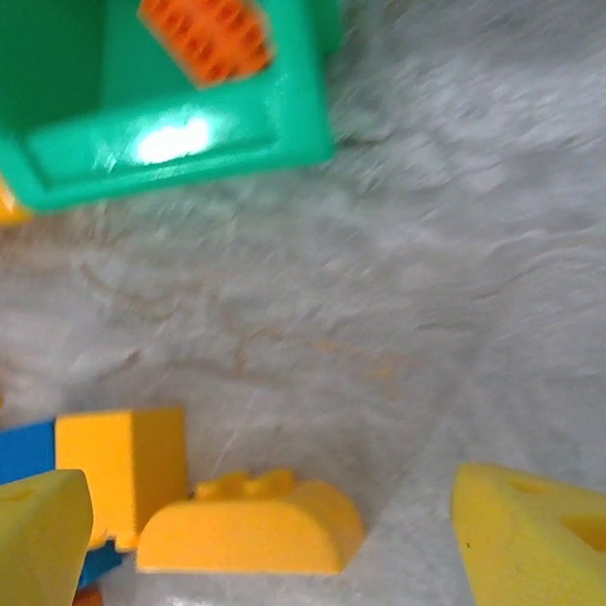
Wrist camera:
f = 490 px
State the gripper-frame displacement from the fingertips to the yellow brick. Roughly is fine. Left 0 cm; down 4 cm; forward 3 cm
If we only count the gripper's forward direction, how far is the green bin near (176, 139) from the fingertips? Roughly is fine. 9 cm
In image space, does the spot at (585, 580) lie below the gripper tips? Yes
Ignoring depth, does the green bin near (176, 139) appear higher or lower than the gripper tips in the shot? Higher
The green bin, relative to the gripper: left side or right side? Left
